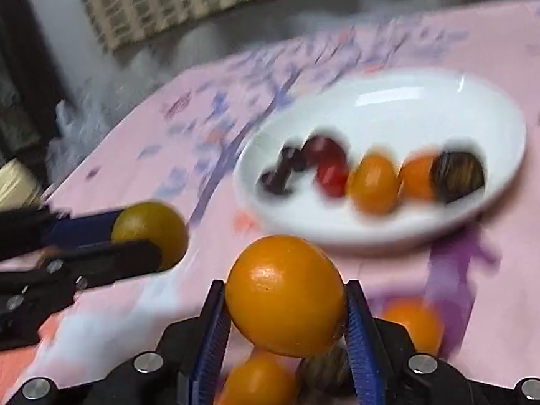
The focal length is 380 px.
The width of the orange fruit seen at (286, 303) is 0.03 m.
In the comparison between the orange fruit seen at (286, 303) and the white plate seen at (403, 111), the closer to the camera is the orange fruit.
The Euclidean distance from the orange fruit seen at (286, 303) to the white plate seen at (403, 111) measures 0.33 m.
